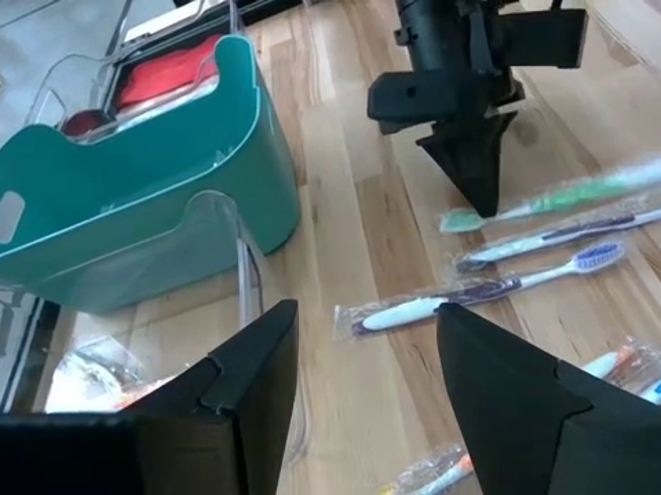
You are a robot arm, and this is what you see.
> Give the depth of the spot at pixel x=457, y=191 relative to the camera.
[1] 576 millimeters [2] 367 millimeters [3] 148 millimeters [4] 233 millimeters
[2] 367 millimeters
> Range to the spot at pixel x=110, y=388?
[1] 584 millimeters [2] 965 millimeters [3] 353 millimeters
[3] 353 millimeters
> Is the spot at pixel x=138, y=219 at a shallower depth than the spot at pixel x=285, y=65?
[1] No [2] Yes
[2] Yes
